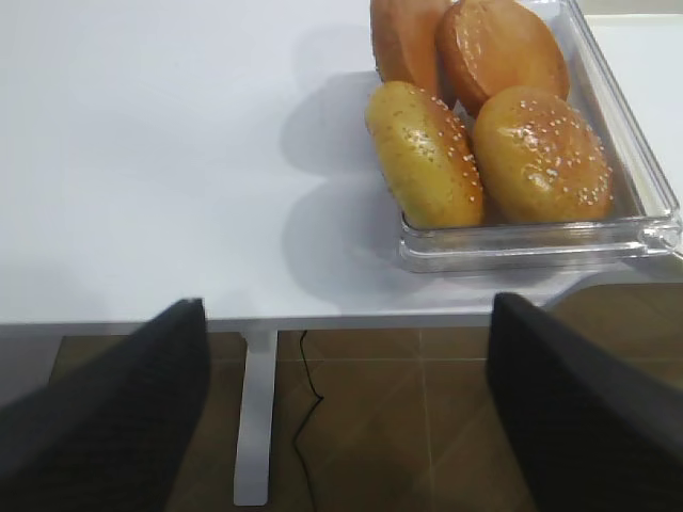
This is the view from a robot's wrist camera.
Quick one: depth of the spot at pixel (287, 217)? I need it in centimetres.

32.3 cm or so.

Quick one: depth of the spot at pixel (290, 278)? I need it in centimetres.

29.8 cm or so.

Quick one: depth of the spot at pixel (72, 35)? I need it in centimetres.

43.1 cm or so.

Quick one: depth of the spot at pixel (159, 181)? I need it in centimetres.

34.1 cm or so.

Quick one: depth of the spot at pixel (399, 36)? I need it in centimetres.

29.0 cm or so.

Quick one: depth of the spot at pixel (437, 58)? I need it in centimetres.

32.0 cm or so.

